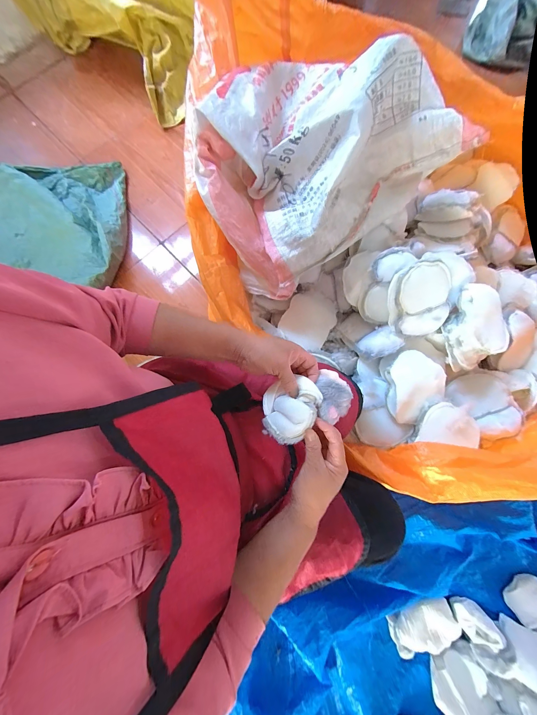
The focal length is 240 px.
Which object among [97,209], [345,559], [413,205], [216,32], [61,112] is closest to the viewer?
[345,559]

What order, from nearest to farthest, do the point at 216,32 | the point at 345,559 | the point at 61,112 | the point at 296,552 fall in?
the point at 296,552 → the point at 345,559 → the point at 216,32 → the point at 61,112

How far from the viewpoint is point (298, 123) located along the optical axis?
1.797 feet

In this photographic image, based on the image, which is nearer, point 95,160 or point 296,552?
point 296,552

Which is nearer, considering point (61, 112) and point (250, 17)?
point (250, 17)

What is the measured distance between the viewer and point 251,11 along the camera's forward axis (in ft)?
1.76

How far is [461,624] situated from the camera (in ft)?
2.18

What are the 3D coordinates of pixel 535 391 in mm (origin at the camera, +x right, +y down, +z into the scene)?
(698, 88, 638)

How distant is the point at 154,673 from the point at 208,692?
11.4 cm

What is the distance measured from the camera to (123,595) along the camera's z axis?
0.494 ft

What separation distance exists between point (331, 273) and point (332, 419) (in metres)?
0.48

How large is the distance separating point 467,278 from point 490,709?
1087mm

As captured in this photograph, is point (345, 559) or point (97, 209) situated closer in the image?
point (345, 559)

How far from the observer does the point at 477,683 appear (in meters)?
0.65

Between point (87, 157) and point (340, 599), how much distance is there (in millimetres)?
1952

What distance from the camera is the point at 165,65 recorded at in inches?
40.96

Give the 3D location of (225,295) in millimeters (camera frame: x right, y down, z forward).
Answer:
(-108, -155, 608)

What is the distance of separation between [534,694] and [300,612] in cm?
60.3

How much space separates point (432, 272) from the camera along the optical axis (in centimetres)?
54.8

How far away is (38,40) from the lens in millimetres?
1110

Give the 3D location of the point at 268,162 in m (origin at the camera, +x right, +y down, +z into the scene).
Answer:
(0.000, -0.435, 0.545)

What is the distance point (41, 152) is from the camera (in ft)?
3.66

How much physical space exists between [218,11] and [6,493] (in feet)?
2.89
